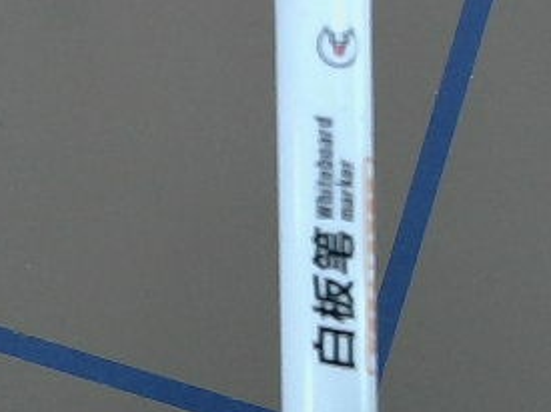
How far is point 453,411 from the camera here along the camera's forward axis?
359mm

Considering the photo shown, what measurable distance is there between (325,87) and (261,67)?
0.225 m

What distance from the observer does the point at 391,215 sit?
1.157 ft

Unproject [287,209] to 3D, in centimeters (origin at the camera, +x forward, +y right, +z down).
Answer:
(13.3, 0.2, 0.0)

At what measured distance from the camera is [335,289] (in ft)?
0.427

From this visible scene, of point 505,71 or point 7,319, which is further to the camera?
point 7,319

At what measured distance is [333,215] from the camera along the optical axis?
0.425ft

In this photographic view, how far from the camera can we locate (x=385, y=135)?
1.148 ft

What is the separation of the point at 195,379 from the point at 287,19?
256mm

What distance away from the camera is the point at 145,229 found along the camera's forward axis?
361mm

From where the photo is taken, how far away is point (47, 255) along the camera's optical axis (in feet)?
1.201

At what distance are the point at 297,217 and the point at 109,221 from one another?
0.791 feet

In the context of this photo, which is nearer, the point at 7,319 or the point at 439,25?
the point at 439,25

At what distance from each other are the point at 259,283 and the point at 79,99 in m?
0.100

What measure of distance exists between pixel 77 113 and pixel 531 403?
20.5cm

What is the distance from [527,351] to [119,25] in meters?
0.198

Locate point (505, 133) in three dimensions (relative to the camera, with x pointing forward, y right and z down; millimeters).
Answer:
(347, 86, -27)

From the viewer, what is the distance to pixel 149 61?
0.354 m

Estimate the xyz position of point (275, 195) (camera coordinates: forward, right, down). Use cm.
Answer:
(35.5, 0.0, -0.4)

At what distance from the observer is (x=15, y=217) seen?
0.366 meters
